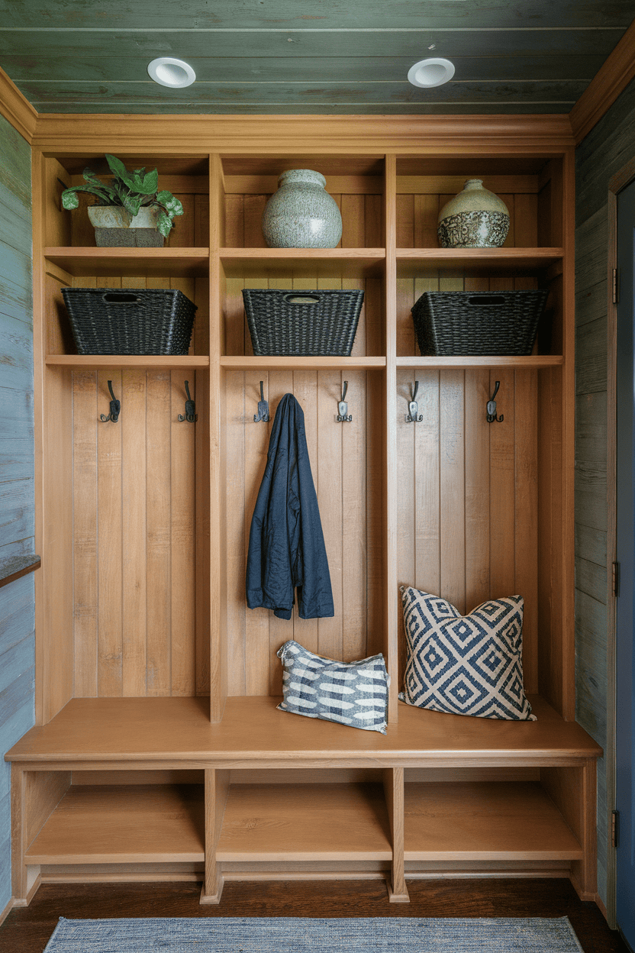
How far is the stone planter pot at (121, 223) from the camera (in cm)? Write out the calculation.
Edge pixels: (95, 235), (163, 236)
Actual size ≈ 22.7 cm
Size in the image = √((163 - 95)² + (236 - 235)²) = 68 px
Focal length ≈ 570 px
Depth = focal length · actual size / size in the image = 570 · 22.7 / 68 = 190.3 cm
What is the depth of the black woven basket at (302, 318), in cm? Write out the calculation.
Edge pixels: (246, 316), (359, 318)
Actual size ≈ 36.9 cm
Size in the image = √((359 - 246)² + (318 - 316)²) = 113 px
Depth = focal length · actual size / size in the image = 570 · 36.9 / 113 = 186.1 cm
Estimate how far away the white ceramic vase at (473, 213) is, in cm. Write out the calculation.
Edge pixels: (439, 215), (509, 215)
Actual size ≈ 23.4 cm
Size in the image = 509 - 439 = 70 px
Depth = focal length · actual size / size in the image = 570 · 23.4 / 70 = 190.5 cm
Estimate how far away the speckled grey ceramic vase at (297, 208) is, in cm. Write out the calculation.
Edge pixels: (261, 221), (342, 221)
Actual size ≈ 26.2 cm
Size in the image = 342 - 261 = 81 px
Depth = focal length · actual size / size in the image = 570 · 26.2 / 81 = 184.4 cm
